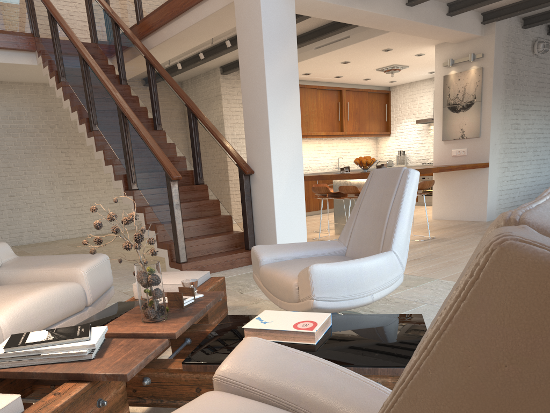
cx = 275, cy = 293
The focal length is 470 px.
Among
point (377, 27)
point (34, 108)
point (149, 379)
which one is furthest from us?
point (34, 108)

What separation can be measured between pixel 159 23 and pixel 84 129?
1785 mm

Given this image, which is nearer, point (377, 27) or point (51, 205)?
point (377, 27)

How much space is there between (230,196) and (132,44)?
3042 millimetres

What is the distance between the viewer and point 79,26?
8835 millimetres

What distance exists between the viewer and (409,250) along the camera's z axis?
5.60 m

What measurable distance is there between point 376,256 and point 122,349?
152cm

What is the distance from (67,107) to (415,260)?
5.26m

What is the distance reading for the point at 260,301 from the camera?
386 cm

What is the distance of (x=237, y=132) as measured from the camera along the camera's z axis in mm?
9546

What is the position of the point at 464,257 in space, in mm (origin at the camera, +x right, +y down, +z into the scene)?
(2020, -390, 4995)

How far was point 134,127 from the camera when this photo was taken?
5040mm

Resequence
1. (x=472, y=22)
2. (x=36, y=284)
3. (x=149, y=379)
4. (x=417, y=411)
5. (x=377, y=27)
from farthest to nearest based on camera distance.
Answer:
(x=472, y=22)
(x=377, y=27)
(x=36, y=284)
(x=149, y=379)
(x=417, y=411)

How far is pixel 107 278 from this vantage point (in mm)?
3470

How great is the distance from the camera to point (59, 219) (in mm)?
9151

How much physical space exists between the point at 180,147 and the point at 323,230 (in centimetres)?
275

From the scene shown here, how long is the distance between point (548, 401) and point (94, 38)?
902 cm

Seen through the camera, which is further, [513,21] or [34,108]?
[34,108]

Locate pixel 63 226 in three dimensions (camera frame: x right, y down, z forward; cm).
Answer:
(-416, -132, 922)

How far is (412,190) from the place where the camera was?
2.91m

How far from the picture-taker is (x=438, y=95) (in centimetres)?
773

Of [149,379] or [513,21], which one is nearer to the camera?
[149,379]

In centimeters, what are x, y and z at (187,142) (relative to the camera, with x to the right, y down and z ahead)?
(-113, -196, 607)
